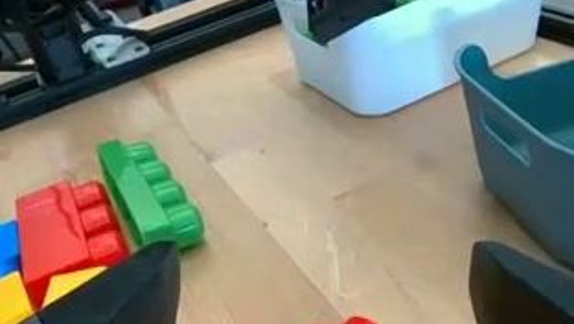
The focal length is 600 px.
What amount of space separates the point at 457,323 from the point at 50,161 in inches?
13.91

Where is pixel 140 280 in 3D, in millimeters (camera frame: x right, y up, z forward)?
(-21, -17, 86)

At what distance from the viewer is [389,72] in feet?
1.390

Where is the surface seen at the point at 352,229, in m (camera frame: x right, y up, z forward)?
(0.038, -0.039, 0.354)

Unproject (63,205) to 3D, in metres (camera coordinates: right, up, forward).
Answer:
(-0.141, -0.027, 0.372)

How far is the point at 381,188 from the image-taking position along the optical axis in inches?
15.00

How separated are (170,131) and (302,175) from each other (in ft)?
0.470

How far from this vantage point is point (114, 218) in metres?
0.373

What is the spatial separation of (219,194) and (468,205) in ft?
0.531

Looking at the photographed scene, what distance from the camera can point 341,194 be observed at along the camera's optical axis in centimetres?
38.5

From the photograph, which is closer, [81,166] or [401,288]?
[401,288]

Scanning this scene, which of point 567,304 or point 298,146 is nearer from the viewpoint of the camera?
point 567,304

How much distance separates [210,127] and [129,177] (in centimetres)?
11.9

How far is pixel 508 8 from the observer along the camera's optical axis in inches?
17.12

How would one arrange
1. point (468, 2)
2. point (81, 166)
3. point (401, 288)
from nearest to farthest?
point (401, 288) < point (468, 2) < point (81, 166)

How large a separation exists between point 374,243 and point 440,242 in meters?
0.036

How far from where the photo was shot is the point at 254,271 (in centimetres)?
33.9

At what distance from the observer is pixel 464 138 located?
0.408 metres

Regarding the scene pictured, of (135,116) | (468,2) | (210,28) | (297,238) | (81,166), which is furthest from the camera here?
(210,28)

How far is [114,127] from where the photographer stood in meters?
0.521

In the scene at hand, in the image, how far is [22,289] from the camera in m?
0.311

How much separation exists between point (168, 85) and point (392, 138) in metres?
0.245

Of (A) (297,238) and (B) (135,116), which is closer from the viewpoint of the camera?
(A) (297,238)
